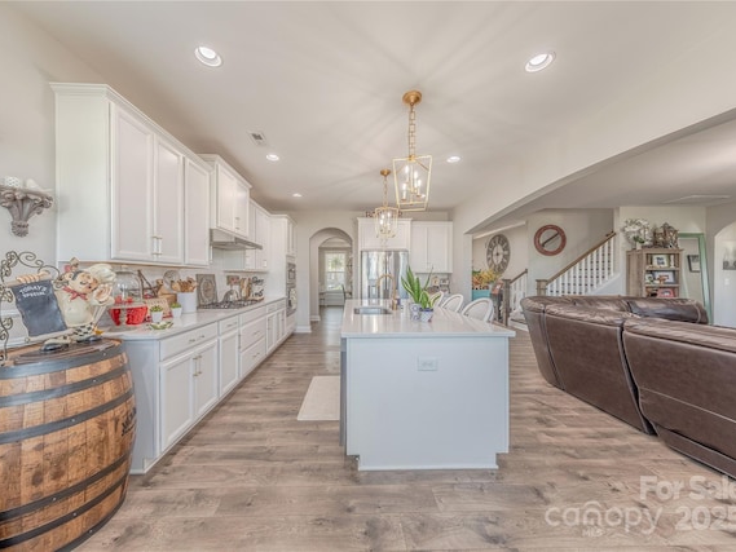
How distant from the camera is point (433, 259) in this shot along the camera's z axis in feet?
19.8

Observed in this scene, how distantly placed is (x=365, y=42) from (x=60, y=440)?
253cm

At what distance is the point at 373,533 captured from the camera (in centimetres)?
141

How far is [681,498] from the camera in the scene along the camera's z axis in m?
1.66

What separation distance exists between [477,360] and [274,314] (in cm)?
335

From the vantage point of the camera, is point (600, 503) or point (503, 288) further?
point (503, 288)

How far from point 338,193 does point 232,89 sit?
2784 millimetres

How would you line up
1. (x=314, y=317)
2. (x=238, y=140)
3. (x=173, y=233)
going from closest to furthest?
(x=173, y=233) < (x=238, y=140) < (x=314, y=317)

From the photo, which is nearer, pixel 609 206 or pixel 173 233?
pixel 173 233

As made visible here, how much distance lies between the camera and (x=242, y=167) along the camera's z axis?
3875 millimetres

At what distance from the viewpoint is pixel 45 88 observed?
1.73 metres

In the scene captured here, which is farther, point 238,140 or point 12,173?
point 238,140

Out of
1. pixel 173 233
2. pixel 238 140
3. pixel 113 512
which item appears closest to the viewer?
pixel 113 512

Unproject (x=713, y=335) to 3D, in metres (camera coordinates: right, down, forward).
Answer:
(1.96, 0.34, 1.73)

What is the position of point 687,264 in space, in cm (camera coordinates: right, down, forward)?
(648, -23, 616)

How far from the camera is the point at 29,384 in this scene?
1.11 metres

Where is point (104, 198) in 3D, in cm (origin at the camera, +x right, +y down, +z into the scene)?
(-167, -49, 180)

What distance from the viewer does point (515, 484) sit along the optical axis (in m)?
1.75

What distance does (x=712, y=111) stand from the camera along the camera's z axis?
1.87 m

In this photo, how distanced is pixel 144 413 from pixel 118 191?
4.67 feet

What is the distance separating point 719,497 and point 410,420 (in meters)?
1.70

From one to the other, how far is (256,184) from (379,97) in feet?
9.46

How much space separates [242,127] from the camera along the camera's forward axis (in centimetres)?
282
